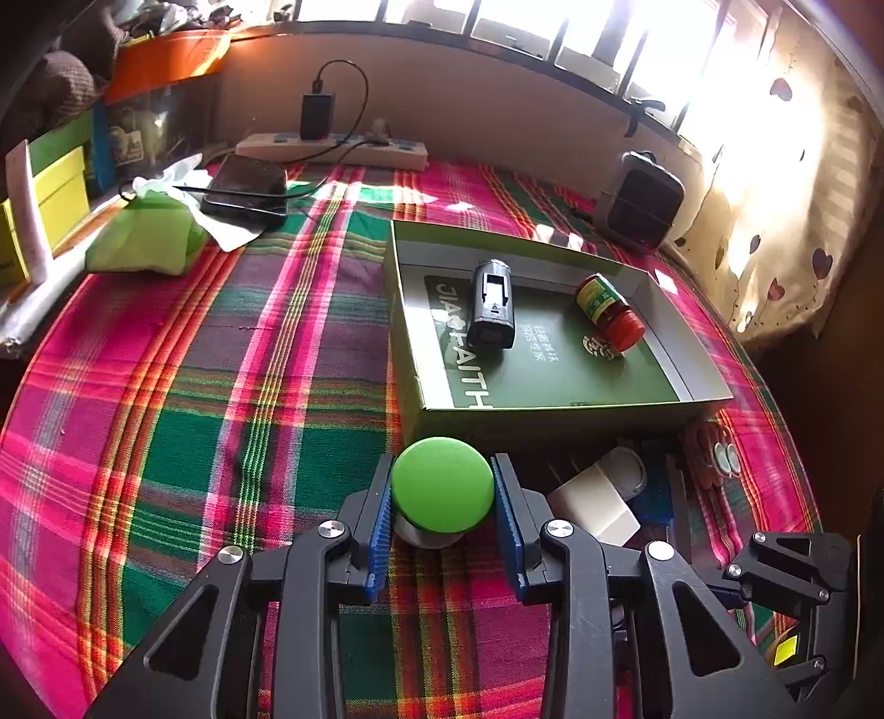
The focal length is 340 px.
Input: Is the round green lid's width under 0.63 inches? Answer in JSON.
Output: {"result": false}
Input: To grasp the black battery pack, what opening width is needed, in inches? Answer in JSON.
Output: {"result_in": 1.0}
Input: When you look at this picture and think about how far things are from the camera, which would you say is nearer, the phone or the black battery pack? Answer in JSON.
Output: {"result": "black battery pack"}
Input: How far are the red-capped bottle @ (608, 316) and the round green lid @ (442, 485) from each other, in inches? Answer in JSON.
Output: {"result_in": 7.2}
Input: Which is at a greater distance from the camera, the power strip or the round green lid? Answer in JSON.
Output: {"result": "power strip"}
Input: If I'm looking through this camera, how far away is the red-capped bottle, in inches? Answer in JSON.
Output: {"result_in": 8.6}
